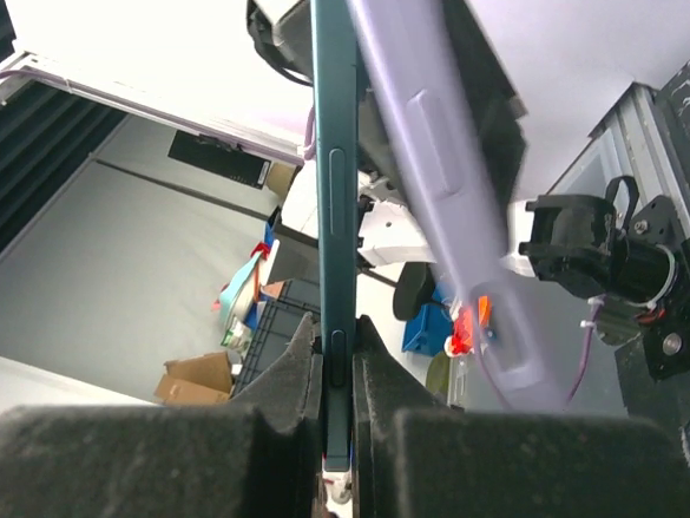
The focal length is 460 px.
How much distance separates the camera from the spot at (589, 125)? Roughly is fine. The spot at (589, 125) has a depth from the camera of 68 centimeters.
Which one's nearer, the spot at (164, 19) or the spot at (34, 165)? Comparing the spot at (164, 19) with the spot at (34, 165), the nearer to the camera is the spot at (164, 19).
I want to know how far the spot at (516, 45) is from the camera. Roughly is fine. The spot at (516, 45) has a depth from the camera of 61 centimeters.
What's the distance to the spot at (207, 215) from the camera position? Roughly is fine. Relative to the camera, the spot at (207, 215) sits at a depth of 322 centimeters.
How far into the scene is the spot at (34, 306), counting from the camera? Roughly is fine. The depth of the spot at (34, 306) is 261 centimeters.
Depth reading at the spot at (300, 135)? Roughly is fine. The camera is separated from the spot at (300, 135) by 79 centimeters.
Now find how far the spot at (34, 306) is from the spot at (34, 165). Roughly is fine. The Euclidean distance from the spot at (34, 165) to the spot at (34, 306) measures 92 centimeters.
